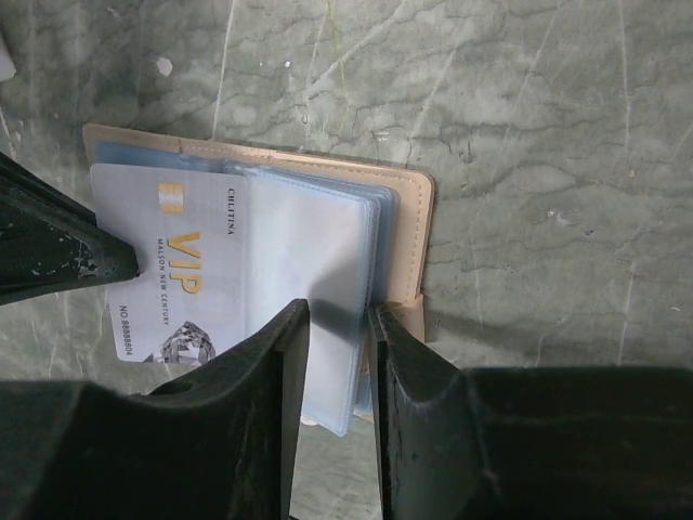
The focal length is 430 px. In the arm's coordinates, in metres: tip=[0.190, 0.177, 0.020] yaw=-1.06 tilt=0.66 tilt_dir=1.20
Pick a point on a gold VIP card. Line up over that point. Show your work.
Gold VIP card: pixel (177, 314)
Going straight down, the gripper lands at: (345, 305)
Offset right in the picture ≈ -0.072 m
Offset up in the picture ≈ -0.016 m
Picture right, in the arm's axes = (cos(yaw), sin(yaw)) = (cos(-1.06), sin(-1.06)) = (0.489, -0.872)
Picture up, in the arm's axes = (-sin(yaw), cos(yaw)) = (0.872, 0.489)
Move = offset right × picture right + offset up × picture up = -0.072 × (0.489, -0.872) + (-0.016) × (0.872, 0.489) = (-0.049, 0.055) m
New position = tip + move = (0.190, 0.177) + (-0.049, 0.055) = (0.141, 0.232) m
Distance to move = √((-0.049)² + 0.055²) = 0.074 m
Already lined up (within 0.02 m)? 0.074 ≥ 0.02, so no
